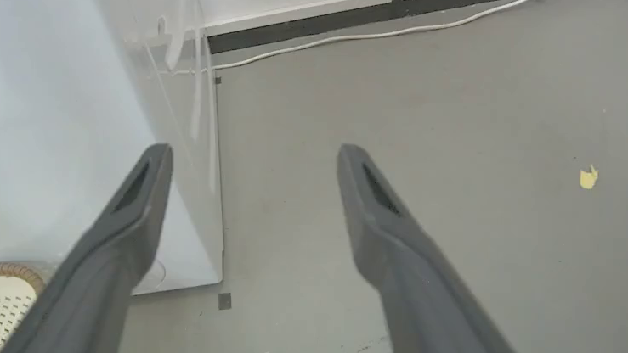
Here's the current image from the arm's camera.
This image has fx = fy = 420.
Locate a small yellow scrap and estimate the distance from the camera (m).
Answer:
x=588, y=176, 0.62 m
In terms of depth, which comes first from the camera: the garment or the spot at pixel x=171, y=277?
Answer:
no garment in this image
